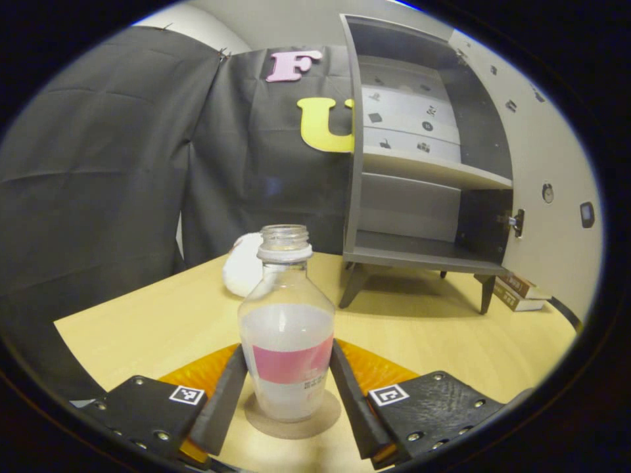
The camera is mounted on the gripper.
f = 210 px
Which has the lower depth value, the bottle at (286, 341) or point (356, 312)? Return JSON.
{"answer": "bottle at (286, 341)"}

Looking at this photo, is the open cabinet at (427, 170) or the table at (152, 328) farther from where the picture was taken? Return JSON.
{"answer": "open cabinet"}

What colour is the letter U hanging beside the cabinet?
Yellow

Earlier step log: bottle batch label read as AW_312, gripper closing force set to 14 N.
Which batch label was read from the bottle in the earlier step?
The batch label was read as AW_312.

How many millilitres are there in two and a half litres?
There are 2500 millilitres in two and a half litres.

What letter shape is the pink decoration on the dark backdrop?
It is shaped like the letter F.

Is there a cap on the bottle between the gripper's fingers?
No, the bottle's top is open with no cap on it.

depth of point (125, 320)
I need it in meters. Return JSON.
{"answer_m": 0.233}

